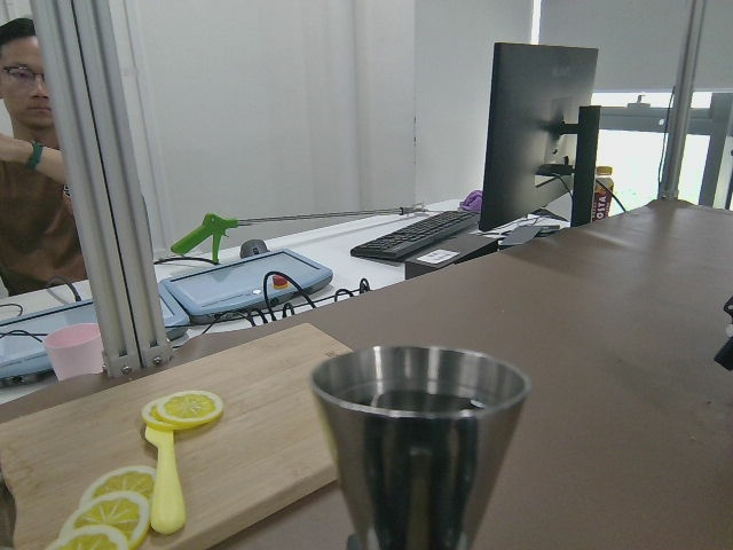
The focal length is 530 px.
1. Figure out whether the point at (680, 281) or the point at (420, 73) is nearer the camera.
The point at (680, 281) is closer.
2. By what amount is the point at (209, 50) deeper than the point at (128, 250)? Answer in centimeters. No need to be exact.
Roughly 189 cm farther from the camera.
3. How far from the camera would you say the point at (104, 441) is? Answer in centimeters. No need to be exact.
The depth is 45 cm.
